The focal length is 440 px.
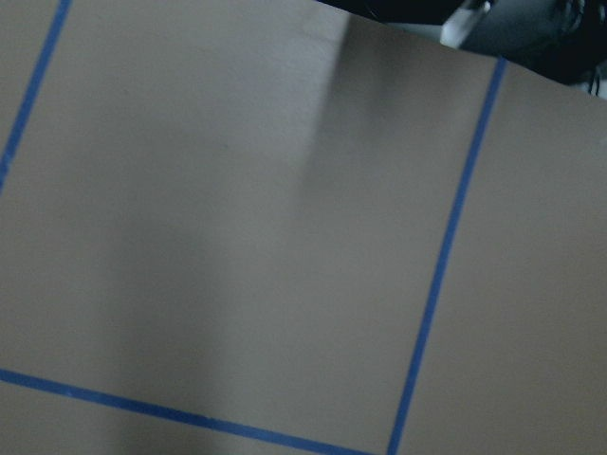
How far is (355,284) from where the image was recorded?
403mm

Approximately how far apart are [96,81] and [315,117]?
196mm

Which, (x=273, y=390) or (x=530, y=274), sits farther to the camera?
(x=530, y=274)

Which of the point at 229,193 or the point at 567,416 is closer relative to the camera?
the point at 229,193

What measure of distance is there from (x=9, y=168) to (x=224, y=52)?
212 mm

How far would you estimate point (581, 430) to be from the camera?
1.381 feet

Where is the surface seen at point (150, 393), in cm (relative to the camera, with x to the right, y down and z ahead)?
(-13.3, 14.5, 37.9)

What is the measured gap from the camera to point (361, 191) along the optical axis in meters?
0.41

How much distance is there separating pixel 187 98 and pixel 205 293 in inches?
6.91

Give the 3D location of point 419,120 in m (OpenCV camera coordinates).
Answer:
(0.109, -0.100, 0.417)

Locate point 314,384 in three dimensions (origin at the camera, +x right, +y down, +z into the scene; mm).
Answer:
(9, 143, 394)

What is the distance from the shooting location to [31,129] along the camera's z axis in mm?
378

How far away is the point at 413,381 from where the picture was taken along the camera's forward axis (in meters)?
0.41

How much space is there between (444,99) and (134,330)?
13.98 inches

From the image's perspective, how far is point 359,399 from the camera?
39.8cm

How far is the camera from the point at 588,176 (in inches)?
17.08

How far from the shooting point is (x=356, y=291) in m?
0.40

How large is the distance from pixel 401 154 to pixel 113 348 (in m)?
0.31

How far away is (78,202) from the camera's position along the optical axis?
14.93 inches

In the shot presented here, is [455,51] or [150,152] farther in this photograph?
[455,51]

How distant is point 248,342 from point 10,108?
289mm
